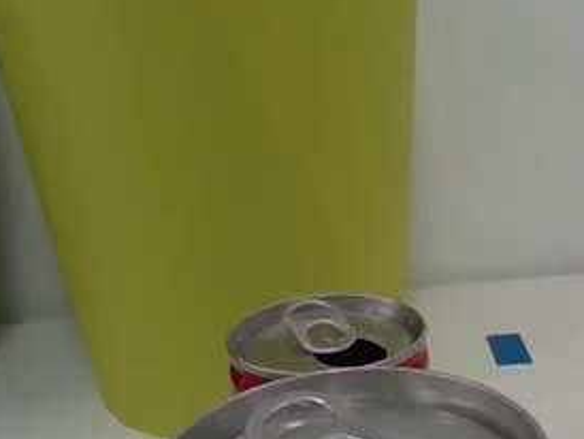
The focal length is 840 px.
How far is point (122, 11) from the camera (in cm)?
29.3
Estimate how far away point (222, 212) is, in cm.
33.1
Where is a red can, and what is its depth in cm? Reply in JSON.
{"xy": [327, 344], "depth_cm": 21.5}
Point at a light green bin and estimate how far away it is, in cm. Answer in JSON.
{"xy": [209, 120], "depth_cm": 31.4}
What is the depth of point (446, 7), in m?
0.481
